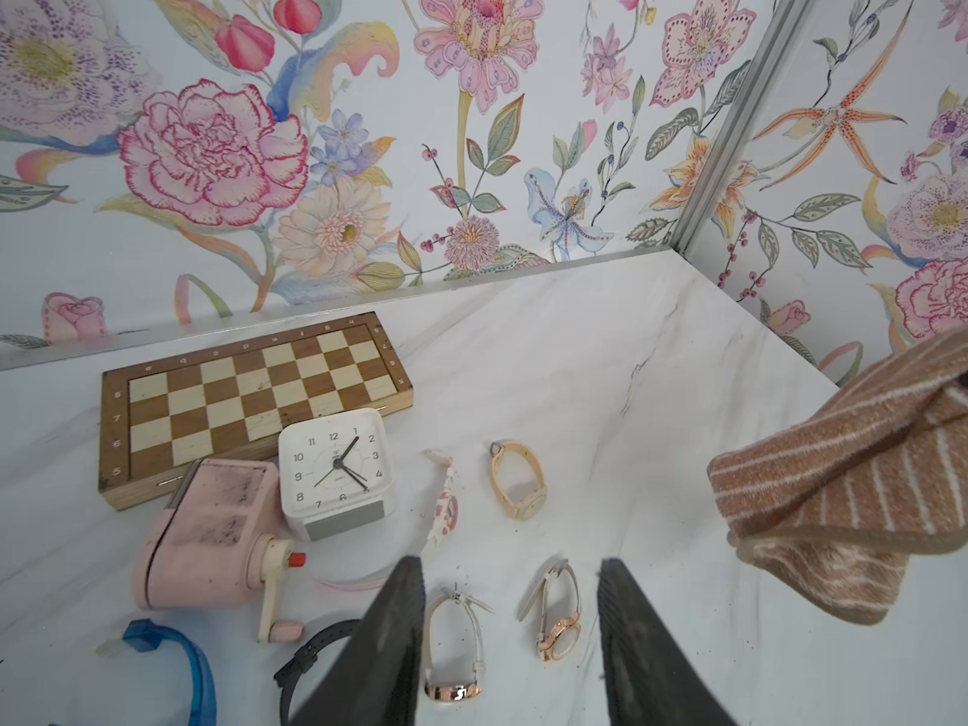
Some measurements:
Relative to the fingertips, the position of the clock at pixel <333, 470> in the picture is higher.
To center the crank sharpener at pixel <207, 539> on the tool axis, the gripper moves 20.9 cm left and 13.4 cm down.
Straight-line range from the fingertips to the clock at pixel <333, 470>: 28.8 cm.
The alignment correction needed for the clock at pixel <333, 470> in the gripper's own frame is 15.7 cm left and 14.2 cm down.
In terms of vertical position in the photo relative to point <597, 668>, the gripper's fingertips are further up.
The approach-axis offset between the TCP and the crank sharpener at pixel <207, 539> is 12.5 cm.
